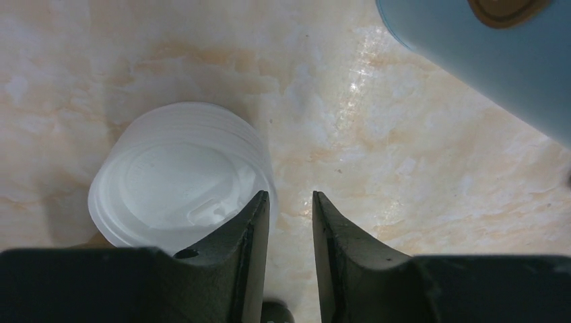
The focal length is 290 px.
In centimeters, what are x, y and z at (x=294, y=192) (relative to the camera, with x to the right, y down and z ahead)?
(0.3, 2.4, 22.3)

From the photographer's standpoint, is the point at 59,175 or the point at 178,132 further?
the point at 59,175

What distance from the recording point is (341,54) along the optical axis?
162 millimetres

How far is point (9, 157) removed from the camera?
0.170m

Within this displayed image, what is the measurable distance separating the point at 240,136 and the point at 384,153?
0.361 ft

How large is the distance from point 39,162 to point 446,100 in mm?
260

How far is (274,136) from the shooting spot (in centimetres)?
18.9

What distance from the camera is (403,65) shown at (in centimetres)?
17.2

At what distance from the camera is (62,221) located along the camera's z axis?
20.6 centimetres

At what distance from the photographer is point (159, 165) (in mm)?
156

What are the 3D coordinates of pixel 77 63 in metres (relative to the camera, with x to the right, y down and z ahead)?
(-0.107, -0.049, 0.145)

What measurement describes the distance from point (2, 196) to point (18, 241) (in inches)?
1.81

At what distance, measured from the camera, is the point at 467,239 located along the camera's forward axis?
0.304 meters

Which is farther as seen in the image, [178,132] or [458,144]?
[458,144]

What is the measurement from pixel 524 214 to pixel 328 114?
0.254 m

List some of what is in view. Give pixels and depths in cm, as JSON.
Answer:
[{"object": "white lids", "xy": [178, 177], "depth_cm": 16.2}]

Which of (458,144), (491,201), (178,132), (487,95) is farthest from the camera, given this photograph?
(491,201)

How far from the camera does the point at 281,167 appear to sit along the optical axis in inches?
8.12
